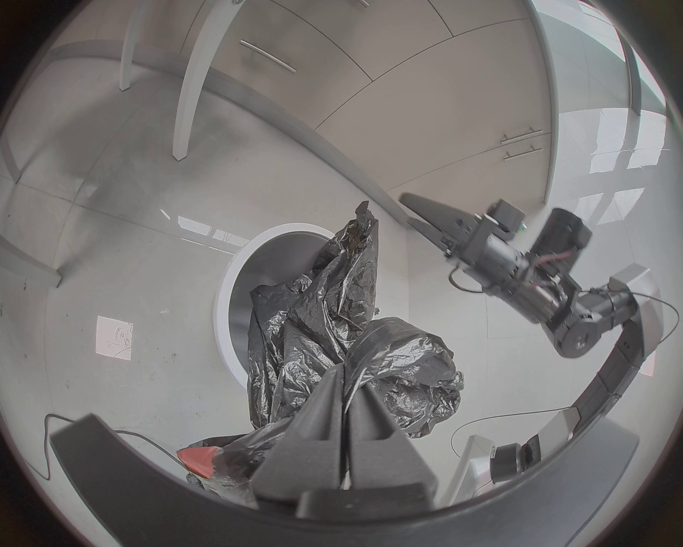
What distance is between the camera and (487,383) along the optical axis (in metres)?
0.585

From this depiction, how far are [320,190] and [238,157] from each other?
0.290m

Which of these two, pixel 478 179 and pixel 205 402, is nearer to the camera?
pixel 205 402

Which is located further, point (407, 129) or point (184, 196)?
point (407, 129)

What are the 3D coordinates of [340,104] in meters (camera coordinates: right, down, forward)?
(-0.002, -0.450, 0.383)

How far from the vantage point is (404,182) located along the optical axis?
2.159ft

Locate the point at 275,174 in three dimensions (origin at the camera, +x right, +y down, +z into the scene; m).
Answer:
(-0.194, -0.292, 0.487)

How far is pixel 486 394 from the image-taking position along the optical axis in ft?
1.869

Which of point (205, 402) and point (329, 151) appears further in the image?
point (329, 151)

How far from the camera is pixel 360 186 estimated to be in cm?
78.1

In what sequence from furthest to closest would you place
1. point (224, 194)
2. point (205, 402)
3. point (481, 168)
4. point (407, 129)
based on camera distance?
point (481, 168) → point (407, 129) → point (224, 194) → point (205, 402)

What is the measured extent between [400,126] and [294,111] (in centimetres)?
30.6

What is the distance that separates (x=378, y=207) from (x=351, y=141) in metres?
0.424

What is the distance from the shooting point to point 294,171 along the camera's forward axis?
53.8cm

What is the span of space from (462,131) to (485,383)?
953 mm

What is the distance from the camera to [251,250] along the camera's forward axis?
17.7 centimetres

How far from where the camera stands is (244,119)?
0.419 meters

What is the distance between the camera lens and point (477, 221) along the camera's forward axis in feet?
0.468

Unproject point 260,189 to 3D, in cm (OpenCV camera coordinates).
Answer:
(-21.7, -22.5, 44.7)

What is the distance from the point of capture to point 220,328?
143mm

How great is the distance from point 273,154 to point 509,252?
2.026ft

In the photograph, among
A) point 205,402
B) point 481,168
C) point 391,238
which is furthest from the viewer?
point 391,238

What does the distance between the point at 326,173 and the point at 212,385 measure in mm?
736
